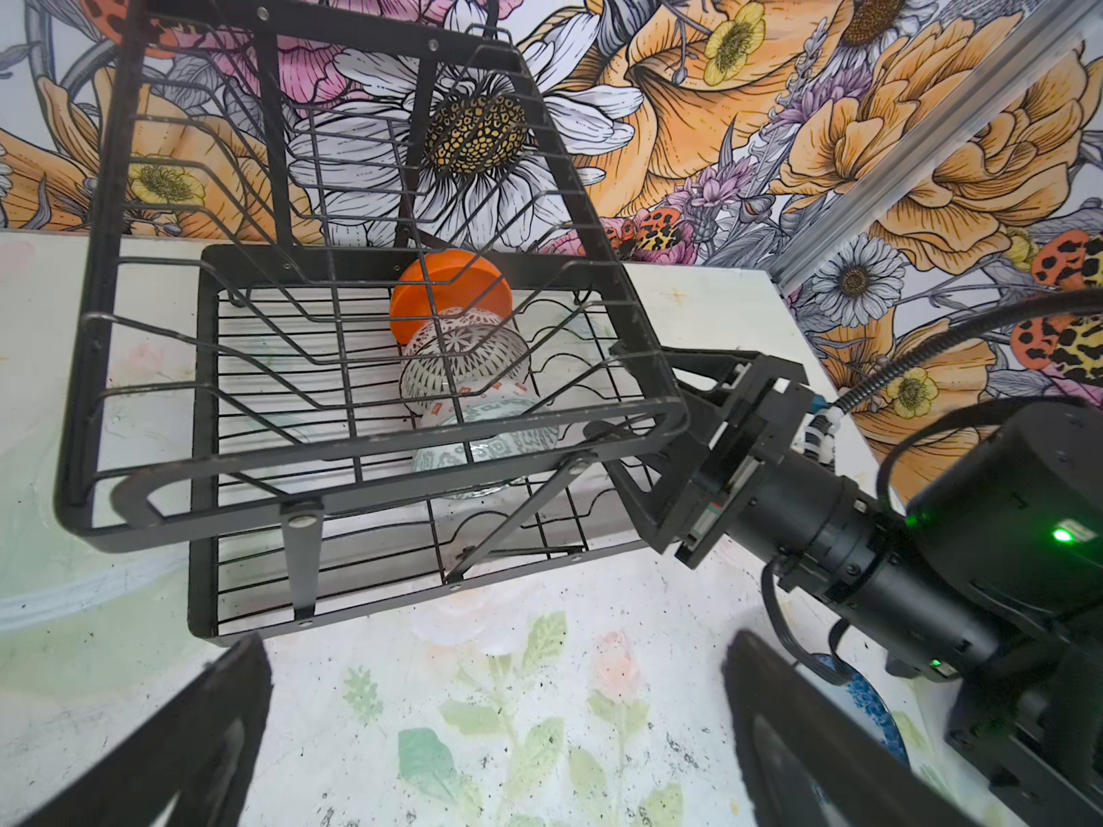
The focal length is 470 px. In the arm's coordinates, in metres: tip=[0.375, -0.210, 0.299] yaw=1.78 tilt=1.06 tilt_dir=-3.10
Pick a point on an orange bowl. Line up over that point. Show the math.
Orange bowl: at (459, 268)
Going straight down, the gripper lands at: (376, 706)
Error right in the image ≈ 0.018 m
Error up in the image ≈ 0.286 m
Image right, in the arm's axes = (cos(yaw), sin(yaw)) = (cos(1.78), sin(1.78)) = (-0.208, 0.978)
Image up, in the arm's axes = (-sin(yaw), cos(yaw)) = (-0.978, -0.208)
Move = error right × image right + error up × image up = 0.018 × (-0.208, 0.978) + 0.286 × (-0.978, -0.208) = (-0.283, -0.042) m
New position = tip + move = (0.375, -0.210) + (-0.283, -0.042) = (0.092, -0.252) m
Length of the move = √((-0.283)² + (-0.042)²) = 0.286 m
Lined up before moving (within 0.02 m)? 0.286 ≥ 0.02, so no
